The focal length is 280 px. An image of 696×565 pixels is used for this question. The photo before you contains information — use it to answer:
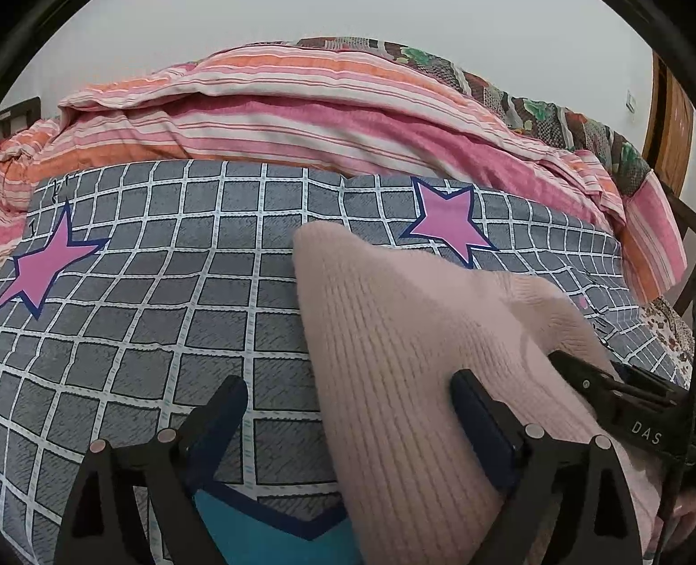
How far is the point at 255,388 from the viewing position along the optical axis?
0.419 ft

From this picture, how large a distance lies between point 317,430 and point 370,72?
37.1 centimetres

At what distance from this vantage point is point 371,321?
5.07 inches

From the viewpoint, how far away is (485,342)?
0.412 feet

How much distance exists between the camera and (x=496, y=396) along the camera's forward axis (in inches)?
4.02

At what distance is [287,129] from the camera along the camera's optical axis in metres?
0.268

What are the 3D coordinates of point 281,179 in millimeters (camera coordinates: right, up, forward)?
(-67, 107, 265)

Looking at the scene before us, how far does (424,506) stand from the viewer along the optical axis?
0.215 ft

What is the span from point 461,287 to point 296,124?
0.242 meters

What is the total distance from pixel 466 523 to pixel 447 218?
0.966ft

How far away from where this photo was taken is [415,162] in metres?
0.302

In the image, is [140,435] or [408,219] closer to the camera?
[140,435]

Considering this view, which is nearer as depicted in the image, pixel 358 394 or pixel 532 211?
pixel 358 394

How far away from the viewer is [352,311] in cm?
13.5

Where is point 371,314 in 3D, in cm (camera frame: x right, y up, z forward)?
(1.2, -1.6, 13.2)

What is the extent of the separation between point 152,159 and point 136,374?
26.4cm

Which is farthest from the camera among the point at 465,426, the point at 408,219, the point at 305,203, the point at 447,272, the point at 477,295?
the point at 408,219
